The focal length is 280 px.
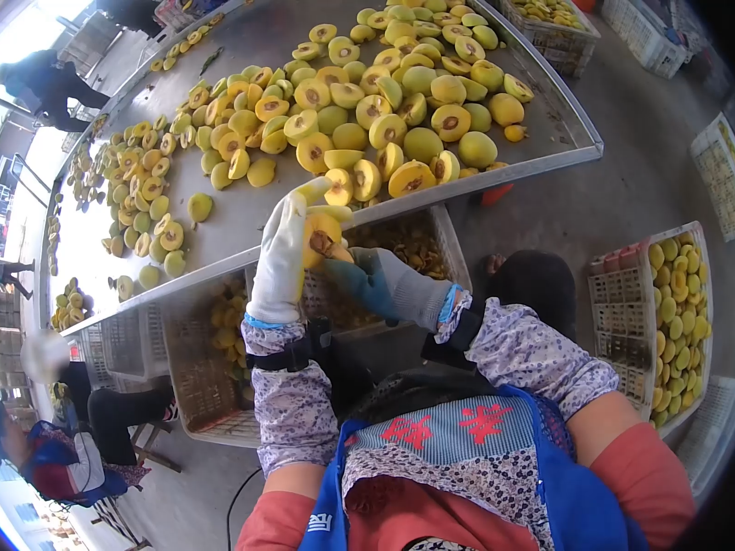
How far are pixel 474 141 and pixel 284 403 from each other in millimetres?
432

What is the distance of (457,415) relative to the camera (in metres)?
0.245

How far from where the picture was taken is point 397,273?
0.298 metres

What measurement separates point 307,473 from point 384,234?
22.62 inches

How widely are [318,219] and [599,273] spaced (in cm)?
71.9

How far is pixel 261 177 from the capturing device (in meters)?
0.444

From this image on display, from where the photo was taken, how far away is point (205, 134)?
1.505ft

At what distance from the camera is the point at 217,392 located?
30.17 inches

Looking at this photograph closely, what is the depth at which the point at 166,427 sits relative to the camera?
895mm

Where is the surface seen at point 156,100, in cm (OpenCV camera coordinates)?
(-69.8, -58.9, 60.8)

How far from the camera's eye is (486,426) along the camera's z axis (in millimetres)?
217

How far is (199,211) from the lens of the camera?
1.524ft

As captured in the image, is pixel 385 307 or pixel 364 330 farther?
pixel 364 330

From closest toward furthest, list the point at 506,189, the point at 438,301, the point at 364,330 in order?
the point at 438,301, the point at 364,330, the point at 506,189

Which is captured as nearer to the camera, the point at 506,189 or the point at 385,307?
the point at 385,307

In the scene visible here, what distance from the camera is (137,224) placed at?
1.640 ft

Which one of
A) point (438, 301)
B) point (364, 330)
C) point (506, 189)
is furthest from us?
point (506, 189)

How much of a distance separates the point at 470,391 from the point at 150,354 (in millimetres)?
882

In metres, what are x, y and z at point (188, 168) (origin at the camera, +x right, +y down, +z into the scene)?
(-0.400, -0.241, 0.510)

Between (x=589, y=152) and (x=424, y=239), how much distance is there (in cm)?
45.3

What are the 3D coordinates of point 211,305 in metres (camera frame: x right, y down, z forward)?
(-0.491, 0.101, 0.796)

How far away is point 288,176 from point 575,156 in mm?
463
